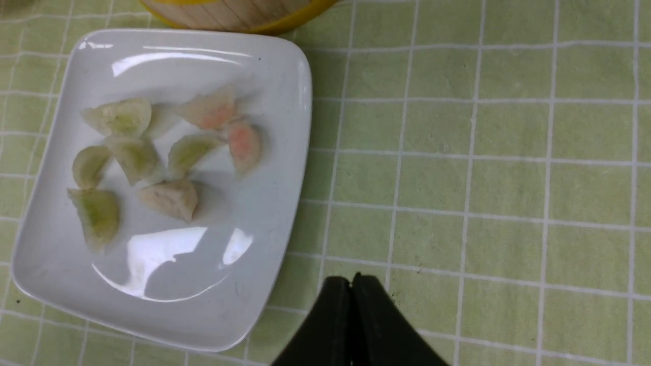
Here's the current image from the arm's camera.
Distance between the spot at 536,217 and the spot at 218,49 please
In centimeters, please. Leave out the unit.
26.9
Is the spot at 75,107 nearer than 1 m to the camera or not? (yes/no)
yes
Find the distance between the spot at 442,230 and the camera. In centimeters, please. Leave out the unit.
30.9
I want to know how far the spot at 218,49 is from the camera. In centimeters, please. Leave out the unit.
37.2
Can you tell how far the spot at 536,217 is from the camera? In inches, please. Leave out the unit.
11.6
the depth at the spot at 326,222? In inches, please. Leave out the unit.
13.2
